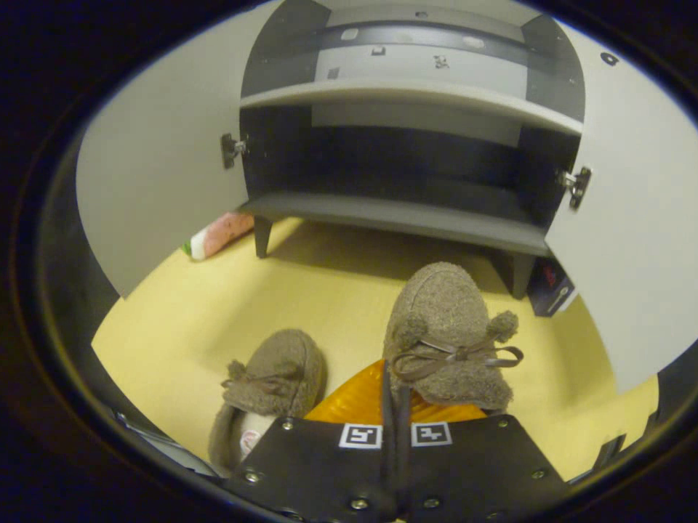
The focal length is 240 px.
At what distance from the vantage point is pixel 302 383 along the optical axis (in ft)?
0.586

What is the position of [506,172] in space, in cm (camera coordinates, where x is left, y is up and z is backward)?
(-36.4, 25.1, -42.7)

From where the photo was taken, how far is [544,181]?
252 millimetres

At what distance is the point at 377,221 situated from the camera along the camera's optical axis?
0.272 m

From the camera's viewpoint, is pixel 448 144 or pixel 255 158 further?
pixel 448 144

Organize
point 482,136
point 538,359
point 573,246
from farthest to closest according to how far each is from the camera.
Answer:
point 482,136 > point 538,359 > point 573,246

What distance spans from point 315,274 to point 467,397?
30.4 centimetres

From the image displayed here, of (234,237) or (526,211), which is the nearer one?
(526,211)

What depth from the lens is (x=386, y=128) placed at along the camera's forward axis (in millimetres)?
473

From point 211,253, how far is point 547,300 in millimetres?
587

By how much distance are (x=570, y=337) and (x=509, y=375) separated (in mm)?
147

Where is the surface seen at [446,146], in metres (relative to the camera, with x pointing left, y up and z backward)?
(-0.214, 0.314, -0.453)

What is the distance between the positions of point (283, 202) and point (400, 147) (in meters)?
0.345

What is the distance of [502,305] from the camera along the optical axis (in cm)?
28.7

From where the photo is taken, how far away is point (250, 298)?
326mm

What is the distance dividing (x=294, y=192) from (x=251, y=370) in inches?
11.74

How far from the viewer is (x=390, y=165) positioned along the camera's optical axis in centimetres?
52.5

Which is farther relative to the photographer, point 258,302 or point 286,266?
point 286,266

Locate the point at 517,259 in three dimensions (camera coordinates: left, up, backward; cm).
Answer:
(-24.4, 0.5, -27.6)

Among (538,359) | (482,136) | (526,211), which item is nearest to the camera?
(538,359)

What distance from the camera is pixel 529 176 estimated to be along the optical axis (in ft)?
1.043

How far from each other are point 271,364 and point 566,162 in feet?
1.399

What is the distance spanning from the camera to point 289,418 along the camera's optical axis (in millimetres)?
70
